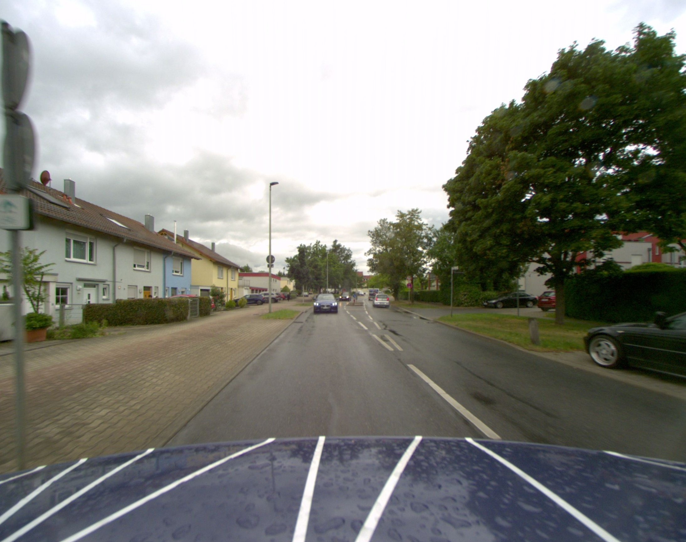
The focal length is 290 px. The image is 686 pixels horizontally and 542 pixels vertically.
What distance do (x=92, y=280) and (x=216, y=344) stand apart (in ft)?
40.1

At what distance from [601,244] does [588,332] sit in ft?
10.2

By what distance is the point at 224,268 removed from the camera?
3586 centimetres

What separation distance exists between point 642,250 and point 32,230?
5543cm

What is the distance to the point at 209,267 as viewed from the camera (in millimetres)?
32388

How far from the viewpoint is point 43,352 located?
6.81 m

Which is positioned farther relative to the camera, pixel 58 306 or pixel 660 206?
pixel 58 306

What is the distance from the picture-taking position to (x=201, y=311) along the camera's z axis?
15.8 meters

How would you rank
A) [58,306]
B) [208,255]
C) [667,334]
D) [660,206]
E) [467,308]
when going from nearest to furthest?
[667,334]
[660,206]
[58,306]
[467,308]
[208,255]

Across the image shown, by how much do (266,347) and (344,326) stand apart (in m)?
5.03

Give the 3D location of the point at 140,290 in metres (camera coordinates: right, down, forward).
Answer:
(-14.23, 1.41, 18.97)

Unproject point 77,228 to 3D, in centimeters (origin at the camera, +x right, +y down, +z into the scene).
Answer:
(-1367, -219, 1390)

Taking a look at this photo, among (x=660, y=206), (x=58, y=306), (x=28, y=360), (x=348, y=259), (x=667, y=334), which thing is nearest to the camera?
(x=667, y=334)

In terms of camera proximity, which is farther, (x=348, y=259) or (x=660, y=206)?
(x=348, y=259)

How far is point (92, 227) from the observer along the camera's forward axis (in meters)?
14.7

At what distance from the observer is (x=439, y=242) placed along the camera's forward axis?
31.8 meters

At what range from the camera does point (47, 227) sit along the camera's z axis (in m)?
12.6

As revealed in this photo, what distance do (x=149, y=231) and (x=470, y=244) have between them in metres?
26.4

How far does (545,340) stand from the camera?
28.7 ft

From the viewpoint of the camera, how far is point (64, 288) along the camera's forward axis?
1332 centimetres

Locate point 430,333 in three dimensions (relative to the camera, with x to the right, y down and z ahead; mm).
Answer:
(3290, 2422, 11006)

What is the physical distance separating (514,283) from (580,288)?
17.0 metres
